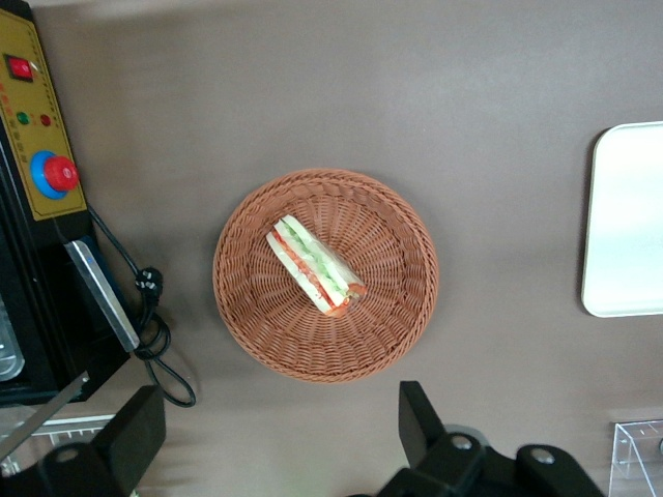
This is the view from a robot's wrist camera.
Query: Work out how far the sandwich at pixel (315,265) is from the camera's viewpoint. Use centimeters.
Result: The sandwich at pixel (315,265) sits about 48.6 cm away.
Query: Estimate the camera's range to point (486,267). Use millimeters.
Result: Its depth is about 574 mm.
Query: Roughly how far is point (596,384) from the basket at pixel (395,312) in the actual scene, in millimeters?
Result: It's about 341 mm.
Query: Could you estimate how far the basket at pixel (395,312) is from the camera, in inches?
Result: Roughly 22.7 in from the viewpoint.
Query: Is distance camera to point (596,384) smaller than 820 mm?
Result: Yes.
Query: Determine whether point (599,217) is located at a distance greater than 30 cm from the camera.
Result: Yes.
